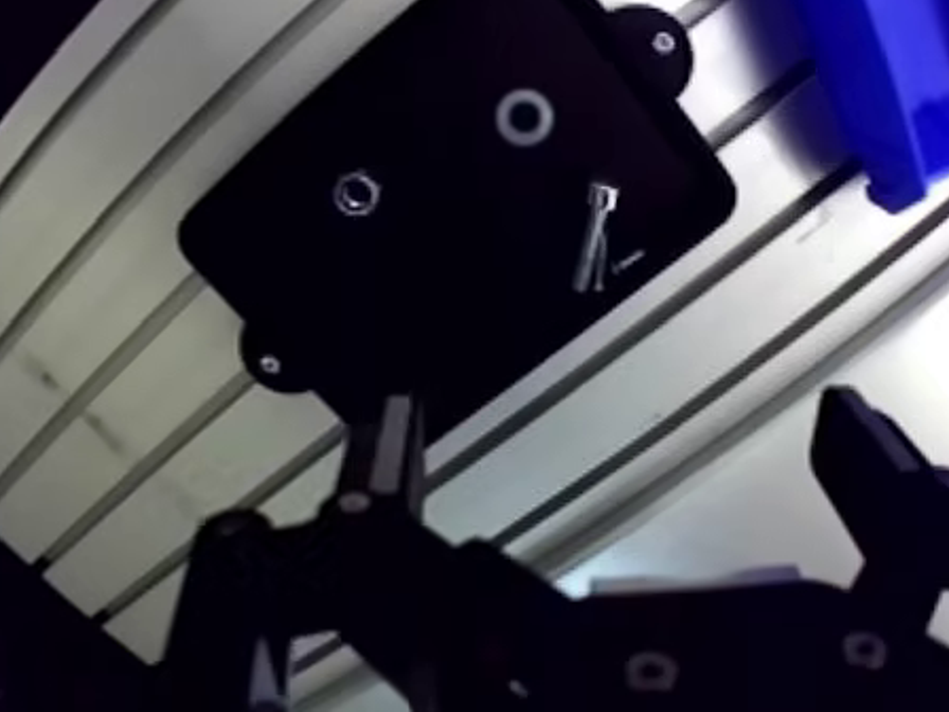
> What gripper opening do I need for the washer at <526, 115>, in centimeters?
2.3 cm or so.
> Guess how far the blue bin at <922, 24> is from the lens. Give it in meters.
About 0.312 m.
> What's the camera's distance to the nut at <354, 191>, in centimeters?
The nut at <354, 191> sits about 33.3 cm away.
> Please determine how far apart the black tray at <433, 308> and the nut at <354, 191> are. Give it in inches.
roughly 2.4 in
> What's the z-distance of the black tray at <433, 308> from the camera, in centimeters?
Roughly 35.3 cm.
